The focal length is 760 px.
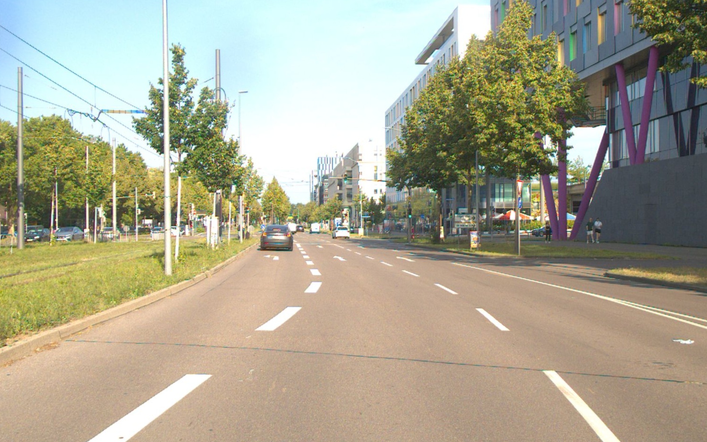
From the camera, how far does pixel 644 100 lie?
47.7 meters

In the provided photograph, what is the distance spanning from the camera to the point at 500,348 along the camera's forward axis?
8754 millimetres

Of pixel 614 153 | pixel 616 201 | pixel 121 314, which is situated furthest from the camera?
pixel 614 153

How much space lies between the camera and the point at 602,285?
1904 centimetres

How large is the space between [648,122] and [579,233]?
10.6m

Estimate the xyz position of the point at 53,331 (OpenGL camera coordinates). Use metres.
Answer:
(-3.58, -1.26, -9.17)

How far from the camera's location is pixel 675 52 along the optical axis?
67.0 feet

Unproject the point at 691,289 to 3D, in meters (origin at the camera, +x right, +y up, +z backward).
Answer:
(8.06, -1.56, -17.92)

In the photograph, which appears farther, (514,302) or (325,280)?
(325,280)

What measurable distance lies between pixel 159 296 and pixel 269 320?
3.81 metres

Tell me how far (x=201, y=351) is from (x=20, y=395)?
2.43 meters

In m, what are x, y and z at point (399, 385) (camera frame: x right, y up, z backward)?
(0.41, -1.41, -6.83)

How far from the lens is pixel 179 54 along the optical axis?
77.6ft

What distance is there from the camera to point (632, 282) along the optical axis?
1989 cm

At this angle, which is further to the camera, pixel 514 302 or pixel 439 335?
pixel 514 302

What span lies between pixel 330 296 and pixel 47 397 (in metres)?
8.69

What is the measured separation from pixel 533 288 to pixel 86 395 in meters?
13.0

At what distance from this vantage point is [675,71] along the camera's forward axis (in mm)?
20440

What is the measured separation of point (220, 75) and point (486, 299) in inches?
1170

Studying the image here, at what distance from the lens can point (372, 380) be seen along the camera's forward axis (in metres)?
7.06

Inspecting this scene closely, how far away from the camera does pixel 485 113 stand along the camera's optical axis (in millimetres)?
37512

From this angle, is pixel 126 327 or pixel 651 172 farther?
pixel 651 172

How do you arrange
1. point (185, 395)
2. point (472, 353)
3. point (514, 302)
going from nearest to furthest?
point (185, 395)
point (472, 353)
point (514, 302)
